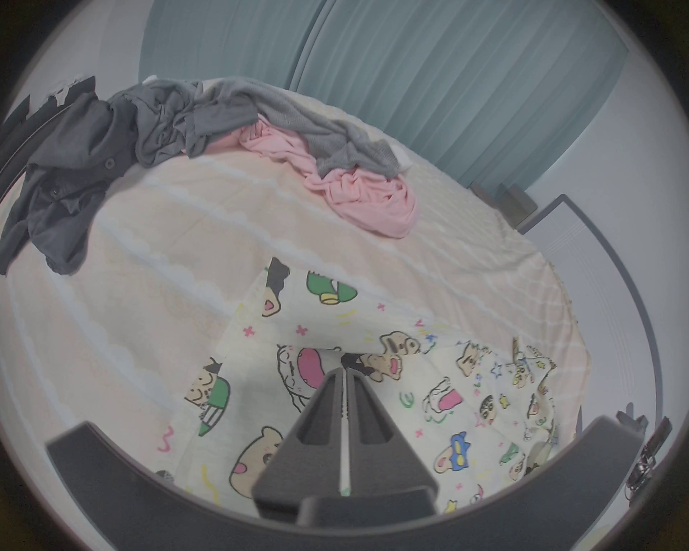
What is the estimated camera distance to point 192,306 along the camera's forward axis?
0.367 ft

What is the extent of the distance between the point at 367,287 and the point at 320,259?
0.181 ft

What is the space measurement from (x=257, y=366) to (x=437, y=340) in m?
0.162

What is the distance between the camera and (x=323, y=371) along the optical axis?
0.125m

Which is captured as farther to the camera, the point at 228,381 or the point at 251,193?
the point at 251,193

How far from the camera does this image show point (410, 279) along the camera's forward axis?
8.84 inches

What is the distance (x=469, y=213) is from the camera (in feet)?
1.879

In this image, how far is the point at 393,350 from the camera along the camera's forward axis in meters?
0.143

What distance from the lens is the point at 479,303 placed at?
0.272 meters

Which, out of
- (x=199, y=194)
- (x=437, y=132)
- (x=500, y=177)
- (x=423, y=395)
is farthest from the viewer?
(x=500, y=177)

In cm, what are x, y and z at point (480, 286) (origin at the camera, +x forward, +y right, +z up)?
(30.4, 26.1, -2.0)

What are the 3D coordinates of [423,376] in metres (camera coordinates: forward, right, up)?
(0.149, 0.073, -0.092)

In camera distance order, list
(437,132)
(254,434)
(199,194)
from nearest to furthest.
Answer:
(254,434), (199,194), (437,132)

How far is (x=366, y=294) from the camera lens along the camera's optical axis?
176 mm

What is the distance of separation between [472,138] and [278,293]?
141.0 centimetres

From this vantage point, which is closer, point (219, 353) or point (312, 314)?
point (219, 353)

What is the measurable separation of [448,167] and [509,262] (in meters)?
0.918

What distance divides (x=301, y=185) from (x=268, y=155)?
8.3cm

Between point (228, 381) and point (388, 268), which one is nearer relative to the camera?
point (228, 381)

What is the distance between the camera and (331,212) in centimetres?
23.4

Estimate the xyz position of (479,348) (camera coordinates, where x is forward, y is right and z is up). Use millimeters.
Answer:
(203, 182, -98)

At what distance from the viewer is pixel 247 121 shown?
20.0 centimetres

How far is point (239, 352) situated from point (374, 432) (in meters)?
0.099
